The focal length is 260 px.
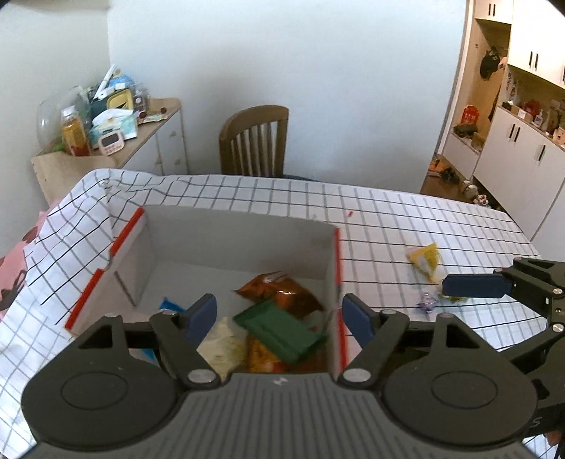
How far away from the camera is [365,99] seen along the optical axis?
1.037 meters

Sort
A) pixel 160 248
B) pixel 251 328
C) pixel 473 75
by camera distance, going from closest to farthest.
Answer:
1. pixel 251 328
2. pixel 160 248
3. pixel 473 75

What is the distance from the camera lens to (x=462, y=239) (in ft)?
1.634

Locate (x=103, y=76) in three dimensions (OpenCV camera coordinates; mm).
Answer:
(-778, -697, 804)

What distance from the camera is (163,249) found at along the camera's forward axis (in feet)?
1.276

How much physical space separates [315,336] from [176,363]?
0.210m

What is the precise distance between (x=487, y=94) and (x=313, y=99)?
2567mm

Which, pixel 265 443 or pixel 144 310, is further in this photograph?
pixel 144 310

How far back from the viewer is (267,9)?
764mm

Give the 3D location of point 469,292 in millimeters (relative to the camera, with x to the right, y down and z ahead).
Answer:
(138, 42, 155)

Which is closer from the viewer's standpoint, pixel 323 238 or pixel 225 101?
pixel 323 238

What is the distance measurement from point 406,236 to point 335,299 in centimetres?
31.0

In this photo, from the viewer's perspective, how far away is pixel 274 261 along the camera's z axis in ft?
1.263

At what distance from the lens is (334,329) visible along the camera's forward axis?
253 millimetres

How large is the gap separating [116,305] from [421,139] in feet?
4.603

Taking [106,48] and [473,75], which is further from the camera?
[473,75]

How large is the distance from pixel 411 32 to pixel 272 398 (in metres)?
1.312

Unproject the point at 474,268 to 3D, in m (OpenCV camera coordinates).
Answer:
(0.398, 0.068, 0.435)

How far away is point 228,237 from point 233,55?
926 millimetres

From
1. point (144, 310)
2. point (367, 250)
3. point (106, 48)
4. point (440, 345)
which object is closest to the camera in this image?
point (440, 345)

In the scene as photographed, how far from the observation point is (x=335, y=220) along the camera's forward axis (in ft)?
1.684

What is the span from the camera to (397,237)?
0.487 m

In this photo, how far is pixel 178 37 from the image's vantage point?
0.814 m
